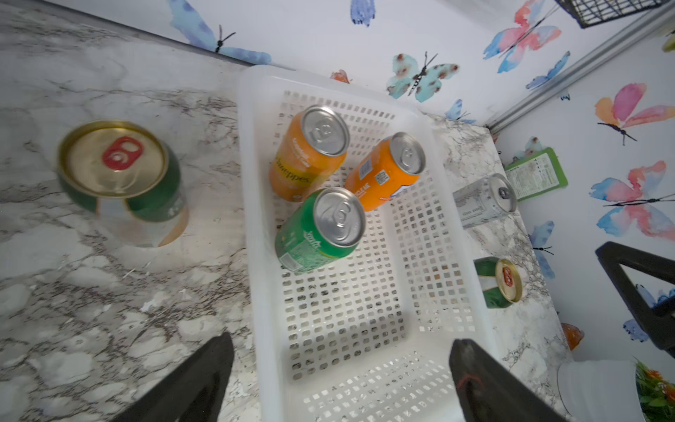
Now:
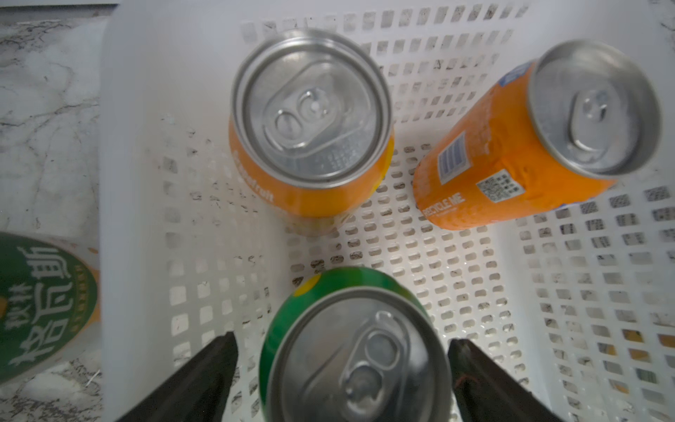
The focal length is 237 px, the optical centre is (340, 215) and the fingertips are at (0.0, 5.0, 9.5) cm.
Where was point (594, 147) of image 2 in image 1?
[408, 165]
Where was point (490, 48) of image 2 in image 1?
[381, 128]
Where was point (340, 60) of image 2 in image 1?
[334, 119]
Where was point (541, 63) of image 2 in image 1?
[393, 136]
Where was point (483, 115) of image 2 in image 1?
[376, 150]
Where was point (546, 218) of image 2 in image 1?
[400, 201]
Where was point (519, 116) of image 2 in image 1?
[387, 151]
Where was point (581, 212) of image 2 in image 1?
[411, 196]
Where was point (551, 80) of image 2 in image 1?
[396, 143]
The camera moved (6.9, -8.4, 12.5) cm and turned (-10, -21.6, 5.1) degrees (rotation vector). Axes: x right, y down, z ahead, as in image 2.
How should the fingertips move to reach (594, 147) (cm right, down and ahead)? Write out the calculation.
Match in image 1: (408, 165)
Lens distortion: small
Without the rotation = (408, 165) rotated by (10, 21.6, -5.1) degrees = (523, 90)
Disparity in x = 523 - 594 = -71 px
Pixels from centre = 523 - 340 = 183 px
Depth = (focal length * move right - pixels from centre * move ahead) / disparity = (237 * 6.9 - 183 * 12.5) / (-71) = (1635.3 - 2287.5) / (-71) = -652.2 / (-71) = 9.2 cm
Right of the camera = (x - centre x) * depth / focal length = (594 - 340) * 9.2 / 237 = 9.9 cm
Down from the camera = (y - centre y) * depth / focal length = (147 - 215) * 9.2 / 237 = -2.6 cm
From the fingertips = (right, down, depth) - fingertips = (9.9, -2.6, 9.2) - (0.0, 5.0, 9.5) = (9.9, -7.6, -0.3) cm
Between the fingers? no
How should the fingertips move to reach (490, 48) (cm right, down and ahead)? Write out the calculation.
Match in image 1: (381, 128)
Lens distortion: small
Without the rotation = (381, 128) rotated by (10, 21.6, -5.1) degrees = (482, 49)
Disparity in x = 482 - 490 = -8 px, too small to triangulate
Depth by eye ≈ 15.0 cm
Right of the camera ≈ 9.5 cm
Down from the camera ≈ -9.9 cm
From the fingertips = (right, down, depth) - fingertips = (9.5, -9.9, 15.0) - (0.0, 5.0, 9.5) = (9.5, -14.9, 5.5) cm
Between the fingers? no
